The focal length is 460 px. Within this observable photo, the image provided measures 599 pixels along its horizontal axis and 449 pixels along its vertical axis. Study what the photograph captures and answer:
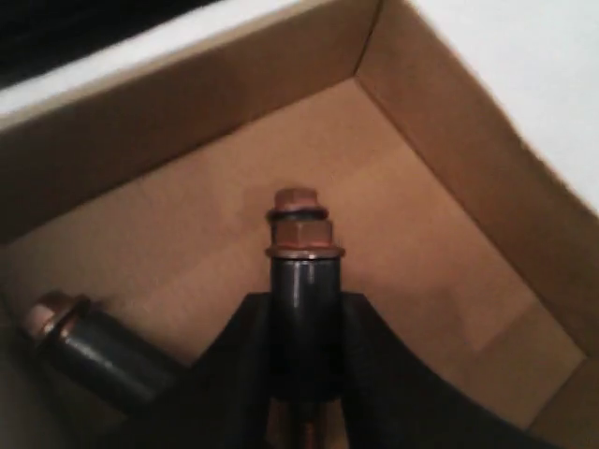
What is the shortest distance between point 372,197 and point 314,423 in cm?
7.4

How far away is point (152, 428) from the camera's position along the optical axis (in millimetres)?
63

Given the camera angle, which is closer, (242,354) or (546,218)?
(242,354)

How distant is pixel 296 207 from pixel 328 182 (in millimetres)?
43

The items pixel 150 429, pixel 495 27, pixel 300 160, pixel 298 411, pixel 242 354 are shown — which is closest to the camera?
pixel 150 429

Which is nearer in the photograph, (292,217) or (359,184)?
(292,217)

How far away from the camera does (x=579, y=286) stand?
0.136m

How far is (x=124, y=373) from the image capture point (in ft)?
0.381

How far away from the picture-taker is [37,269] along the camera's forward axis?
0.430ft

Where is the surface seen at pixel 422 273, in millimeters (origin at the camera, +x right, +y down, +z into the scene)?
(40, 22, 150)

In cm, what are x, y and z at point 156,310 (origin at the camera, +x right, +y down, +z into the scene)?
(-4.1, 3.0, 13.3)

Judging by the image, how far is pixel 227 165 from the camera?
15.1 centimetres

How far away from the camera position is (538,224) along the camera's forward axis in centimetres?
13.6

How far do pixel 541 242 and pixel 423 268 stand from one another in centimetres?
3.5

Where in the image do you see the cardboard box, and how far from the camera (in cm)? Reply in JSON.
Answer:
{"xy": [468, 159], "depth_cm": 14.5}

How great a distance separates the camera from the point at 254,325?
0.097 meters

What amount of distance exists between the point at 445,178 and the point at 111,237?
0.358ft

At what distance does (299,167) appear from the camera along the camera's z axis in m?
0.155
